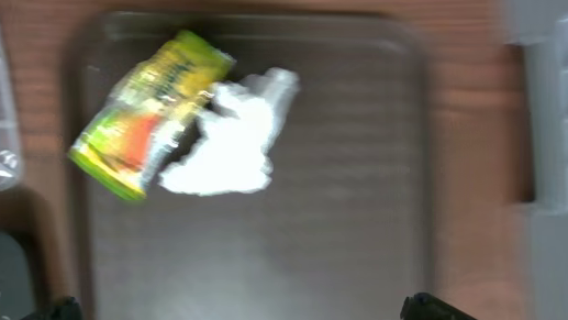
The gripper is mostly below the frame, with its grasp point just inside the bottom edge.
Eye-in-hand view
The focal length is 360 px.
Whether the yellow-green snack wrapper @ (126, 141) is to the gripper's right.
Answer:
no
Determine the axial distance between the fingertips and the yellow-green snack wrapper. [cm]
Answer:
16.9cm
